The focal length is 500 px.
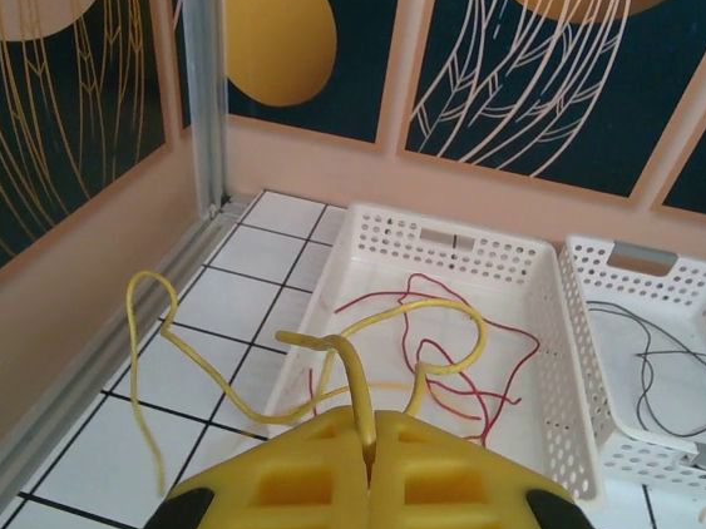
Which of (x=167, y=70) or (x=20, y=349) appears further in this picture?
(x=167, y=70)

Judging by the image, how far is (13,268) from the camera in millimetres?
428

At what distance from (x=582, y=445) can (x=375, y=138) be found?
1.497 ft

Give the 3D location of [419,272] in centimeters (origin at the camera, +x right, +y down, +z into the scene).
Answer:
(8.7, 1.0, 64.6)

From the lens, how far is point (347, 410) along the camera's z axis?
0.089 m

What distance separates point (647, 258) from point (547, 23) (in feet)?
1.024

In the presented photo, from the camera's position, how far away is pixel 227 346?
521 mm

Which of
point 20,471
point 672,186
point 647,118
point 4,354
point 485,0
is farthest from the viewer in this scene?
point 672,186

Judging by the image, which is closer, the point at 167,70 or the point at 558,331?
the point at 558,331

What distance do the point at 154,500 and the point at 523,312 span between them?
0.442 meters

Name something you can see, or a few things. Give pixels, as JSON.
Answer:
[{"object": "red cable", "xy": [474, 390]}, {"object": "yellow cable", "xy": [443, 302]}]

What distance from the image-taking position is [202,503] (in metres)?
0.062

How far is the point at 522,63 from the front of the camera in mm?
584

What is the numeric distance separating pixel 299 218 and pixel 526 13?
0.389 metres

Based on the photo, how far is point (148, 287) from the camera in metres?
0.583

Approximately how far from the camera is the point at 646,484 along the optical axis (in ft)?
1.469

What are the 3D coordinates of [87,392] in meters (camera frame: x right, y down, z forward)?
(-0.246, 0.119, 0.461)

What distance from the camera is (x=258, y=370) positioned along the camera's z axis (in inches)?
19.79
